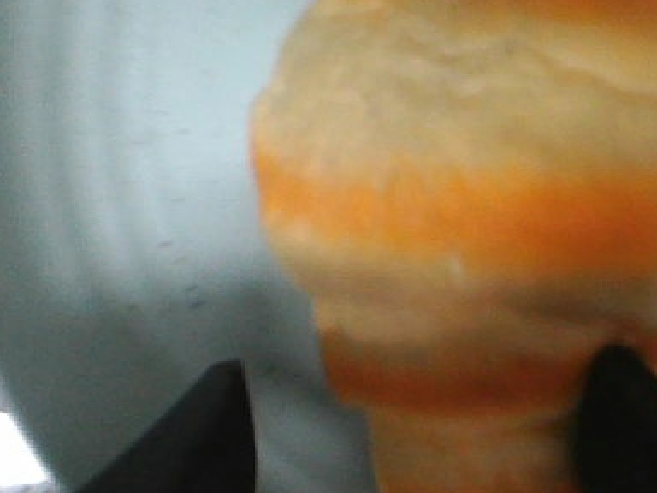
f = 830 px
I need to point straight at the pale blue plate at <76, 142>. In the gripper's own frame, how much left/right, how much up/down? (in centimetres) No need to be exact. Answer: Left: 6cm, then up: 3cm
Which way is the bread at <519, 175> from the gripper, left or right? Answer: Right
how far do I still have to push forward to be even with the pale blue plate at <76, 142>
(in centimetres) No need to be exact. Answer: Approx. 4cm
